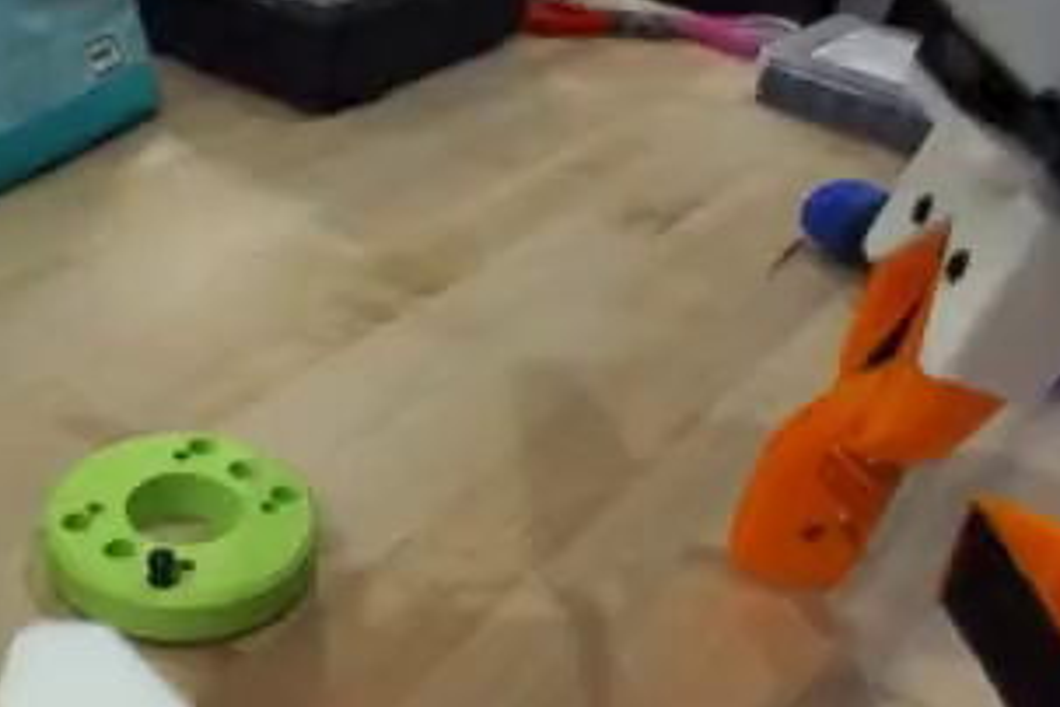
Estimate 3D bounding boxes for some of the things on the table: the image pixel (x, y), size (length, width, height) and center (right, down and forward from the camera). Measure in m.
- green round disc: [180, 537]; [0.085, 0.082, 0.025]; [-0.114, 0.062, 0.401] m

